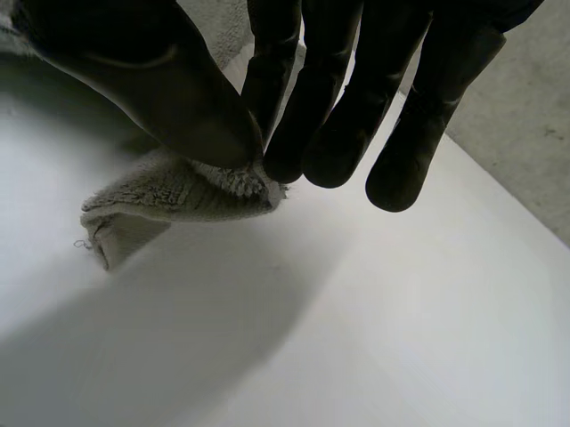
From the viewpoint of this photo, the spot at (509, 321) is 31 cm away.
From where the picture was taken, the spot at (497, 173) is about 61 cm away.
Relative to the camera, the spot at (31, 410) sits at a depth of 11 cm.
